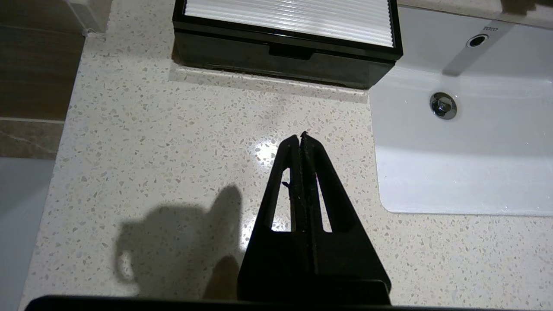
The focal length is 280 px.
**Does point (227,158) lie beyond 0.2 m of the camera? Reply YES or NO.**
YES

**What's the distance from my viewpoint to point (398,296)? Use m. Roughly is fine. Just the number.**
0.27

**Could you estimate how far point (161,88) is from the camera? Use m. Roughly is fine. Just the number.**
0.29

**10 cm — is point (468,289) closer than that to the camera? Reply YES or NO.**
NO

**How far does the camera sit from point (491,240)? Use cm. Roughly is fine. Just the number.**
31

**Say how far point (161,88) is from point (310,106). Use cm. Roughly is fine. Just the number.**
16

